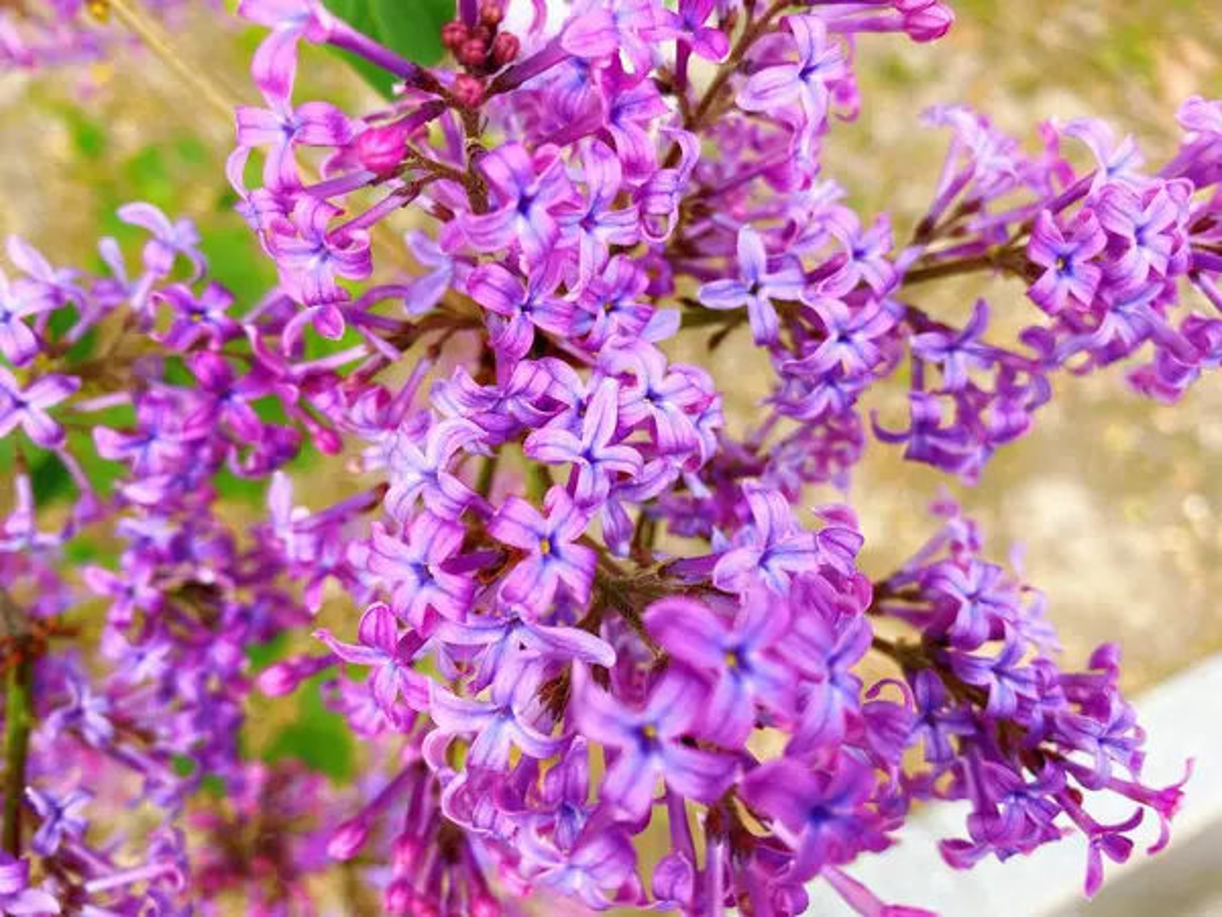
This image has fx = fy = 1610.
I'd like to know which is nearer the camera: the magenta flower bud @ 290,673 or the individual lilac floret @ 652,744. It looks like the individual lilac floret is nearer.
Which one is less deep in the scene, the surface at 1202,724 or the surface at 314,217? The surface at 314,217 is in front.
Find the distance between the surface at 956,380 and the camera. It's roughly 19.2 cm from the lens.
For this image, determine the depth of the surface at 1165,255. Looks like 17.5 cm.
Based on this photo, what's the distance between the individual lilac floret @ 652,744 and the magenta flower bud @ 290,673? Around 8.0 cm.
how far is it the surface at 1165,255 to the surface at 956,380 I get 2.8 cm.
